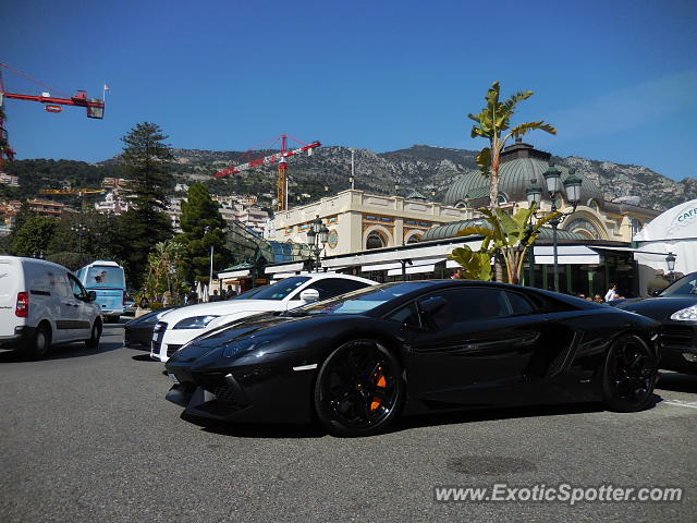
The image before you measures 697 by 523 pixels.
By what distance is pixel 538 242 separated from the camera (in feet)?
80.8

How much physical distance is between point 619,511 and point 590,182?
51758mm

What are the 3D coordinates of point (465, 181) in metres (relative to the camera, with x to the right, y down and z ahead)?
(11.69, -7.99, 54.97)

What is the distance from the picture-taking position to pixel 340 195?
45.1m

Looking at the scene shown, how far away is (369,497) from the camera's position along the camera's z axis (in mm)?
2621

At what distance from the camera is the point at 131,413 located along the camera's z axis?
4.59m

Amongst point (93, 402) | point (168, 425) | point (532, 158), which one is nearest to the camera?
point (168, 425)

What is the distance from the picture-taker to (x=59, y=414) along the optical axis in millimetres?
4566

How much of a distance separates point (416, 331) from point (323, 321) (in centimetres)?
71

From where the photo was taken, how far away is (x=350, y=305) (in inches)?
176

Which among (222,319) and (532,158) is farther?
(532,158)

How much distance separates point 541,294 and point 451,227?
105ft

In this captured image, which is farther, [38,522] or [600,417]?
[600,417]

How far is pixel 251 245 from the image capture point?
176ft

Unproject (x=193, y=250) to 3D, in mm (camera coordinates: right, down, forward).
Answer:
(-16276, -1199, 57750)

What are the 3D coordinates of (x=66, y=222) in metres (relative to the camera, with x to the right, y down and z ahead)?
(-35.31, -4.85, 69.06)

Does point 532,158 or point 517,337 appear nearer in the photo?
point 517,337

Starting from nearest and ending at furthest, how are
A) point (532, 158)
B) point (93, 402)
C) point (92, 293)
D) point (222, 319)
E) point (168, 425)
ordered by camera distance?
point (168, 425) < point (93, 402) < point (222, 319) < point (92, 293) < point (532, 158)

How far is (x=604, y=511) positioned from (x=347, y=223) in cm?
4139

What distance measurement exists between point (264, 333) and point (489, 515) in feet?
6.55

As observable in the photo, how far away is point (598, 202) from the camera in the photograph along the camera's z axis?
46.7 meters

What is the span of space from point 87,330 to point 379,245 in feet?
116

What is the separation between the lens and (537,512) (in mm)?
2480
